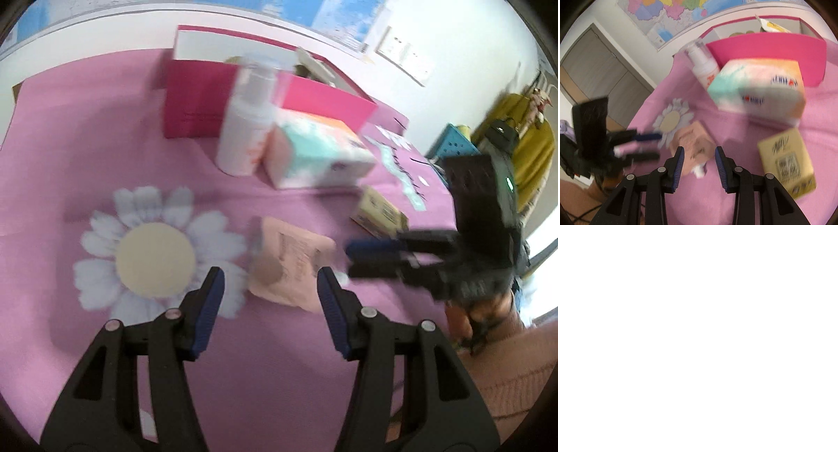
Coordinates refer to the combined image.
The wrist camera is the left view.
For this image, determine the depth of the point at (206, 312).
That's 8.2 cm.
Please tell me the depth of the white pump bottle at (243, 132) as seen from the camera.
It's about 16.6 cm away.
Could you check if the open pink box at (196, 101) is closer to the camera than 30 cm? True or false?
true
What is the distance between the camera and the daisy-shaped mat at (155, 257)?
Approximately 13.7 cm.
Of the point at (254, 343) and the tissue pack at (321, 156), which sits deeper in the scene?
the tissue pack at (321, 156)
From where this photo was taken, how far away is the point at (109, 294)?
10.8 cm.
